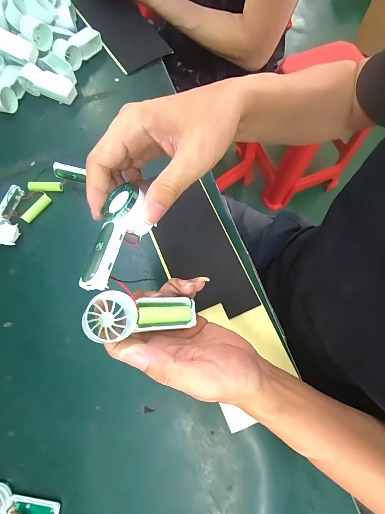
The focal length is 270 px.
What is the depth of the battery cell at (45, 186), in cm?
41.9
